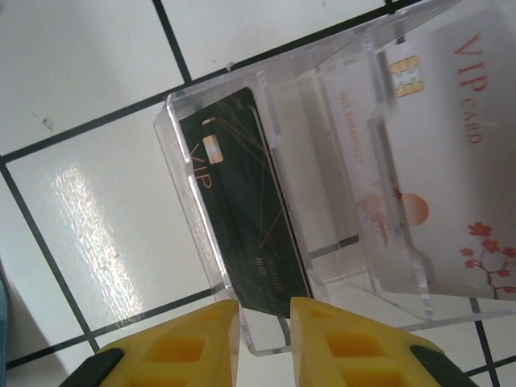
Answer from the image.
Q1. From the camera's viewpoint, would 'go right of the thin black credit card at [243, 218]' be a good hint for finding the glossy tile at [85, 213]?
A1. no

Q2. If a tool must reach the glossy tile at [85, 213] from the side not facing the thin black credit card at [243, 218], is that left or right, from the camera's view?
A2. left

